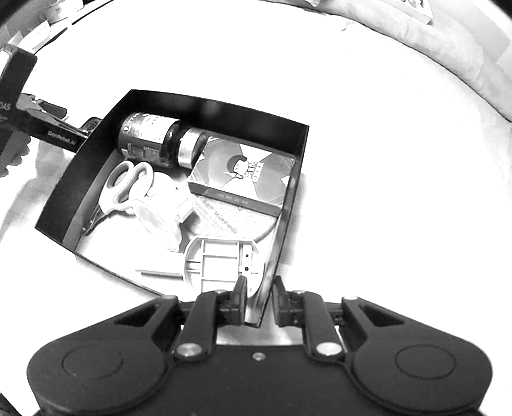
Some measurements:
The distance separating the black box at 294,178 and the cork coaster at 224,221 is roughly 67 millimeters.
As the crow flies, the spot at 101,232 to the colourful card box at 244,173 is 143 millimeters.
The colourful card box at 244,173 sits 193 millimeters from the camera.
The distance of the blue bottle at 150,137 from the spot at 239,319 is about 167 millimeters.
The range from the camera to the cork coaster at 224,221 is 196 millimeters.
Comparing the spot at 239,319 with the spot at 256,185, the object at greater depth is the spot at 256,185.
